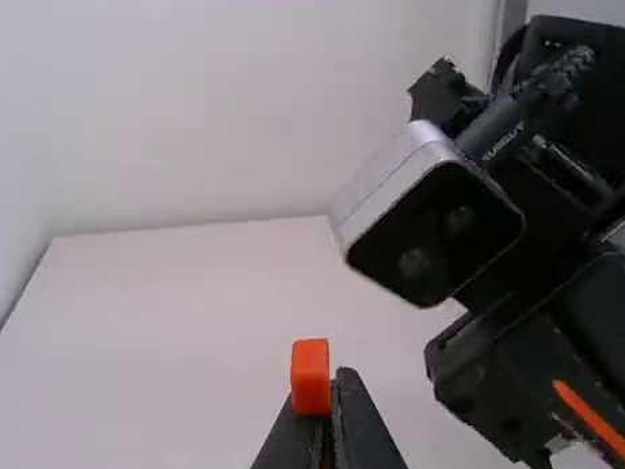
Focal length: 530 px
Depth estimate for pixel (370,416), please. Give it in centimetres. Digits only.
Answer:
7.6
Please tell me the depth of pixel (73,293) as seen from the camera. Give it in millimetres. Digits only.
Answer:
780
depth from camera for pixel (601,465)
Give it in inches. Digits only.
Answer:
20.0
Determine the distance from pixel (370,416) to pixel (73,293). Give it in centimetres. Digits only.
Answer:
79.0
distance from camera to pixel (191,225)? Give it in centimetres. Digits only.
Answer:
97.0
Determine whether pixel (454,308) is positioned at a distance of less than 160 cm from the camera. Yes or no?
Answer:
yes
